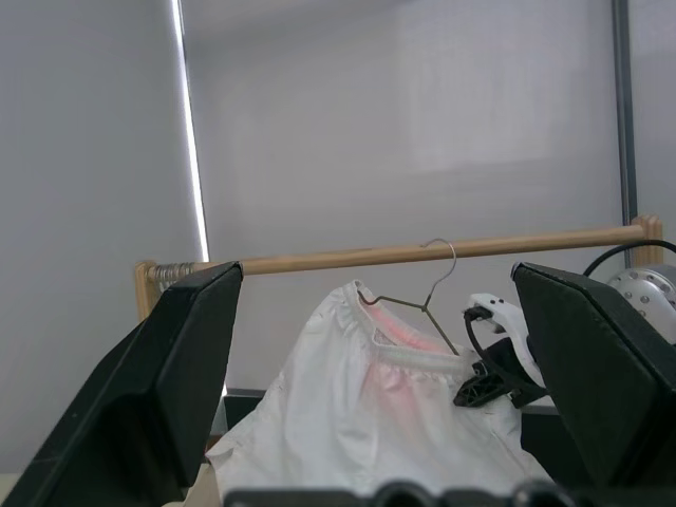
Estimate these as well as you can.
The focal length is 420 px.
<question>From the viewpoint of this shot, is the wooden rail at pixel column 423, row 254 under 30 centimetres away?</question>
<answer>No</answer>
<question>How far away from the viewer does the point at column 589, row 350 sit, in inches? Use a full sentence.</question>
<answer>The point at column 589, row 350 has a depth from the camera of 3.0 inches.</answer>
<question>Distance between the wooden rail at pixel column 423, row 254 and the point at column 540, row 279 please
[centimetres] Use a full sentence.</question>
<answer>The distance separating the wooden rail at pixel column 423, row 254 and the point at column 540, row 279 is roughly 56.2 centimetres.</answer>
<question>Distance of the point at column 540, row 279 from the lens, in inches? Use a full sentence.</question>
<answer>The z-distance from the camera to the point at column 540, row 279 is 3.9 inches.</answer>
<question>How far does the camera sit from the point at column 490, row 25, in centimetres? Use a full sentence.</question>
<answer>Seen from the camera, the point at column 490, row 25 lies at a depth of 95.3 centimetres.</answer>
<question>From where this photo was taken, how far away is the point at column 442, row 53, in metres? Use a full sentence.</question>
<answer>The camera sees the point at column 442, row 53 at a depth of 0.987 metres.</answer>
